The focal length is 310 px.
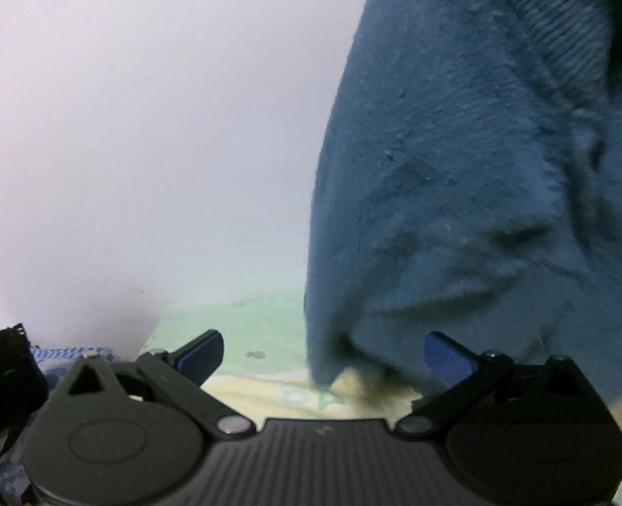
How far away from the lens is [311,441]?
0.181ft

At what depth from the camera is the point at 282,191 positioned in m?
0.58

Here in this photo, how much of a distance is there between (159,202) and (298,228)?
0.29 m

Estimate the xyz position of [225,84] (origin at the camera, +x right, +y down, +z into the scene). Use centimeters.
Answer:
(-16.1, -31.3, 50.4)

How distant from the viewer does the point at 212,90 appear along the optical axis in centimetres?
50.6

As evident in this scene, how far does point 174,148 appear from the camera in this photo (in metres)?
0.54

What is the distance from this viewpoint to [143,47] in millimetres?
457

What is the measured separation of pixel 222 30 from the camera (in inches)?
18.30

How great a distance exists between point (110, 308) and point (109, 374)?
2.311 ft

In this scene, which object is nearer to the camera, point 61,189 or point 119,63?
point 119,63

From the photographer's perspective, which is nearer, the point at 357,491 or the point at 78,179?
the point at 357,491

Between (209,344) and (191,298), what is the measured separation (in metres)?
0.56

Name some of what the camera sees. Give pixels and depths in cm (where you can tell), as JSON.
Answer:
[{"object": "blue sweater", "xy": [484, 181]}, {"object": "white wall", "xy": [150, 147], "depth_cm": 53.0}]

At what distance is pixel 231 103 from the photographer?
20.42 inches

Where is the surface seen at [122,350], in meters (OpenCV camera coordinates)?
(-0.482, 0.245, 0.661)

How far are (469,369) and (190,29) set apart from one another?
666 millimetres

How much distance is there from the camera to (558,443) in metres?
0.04
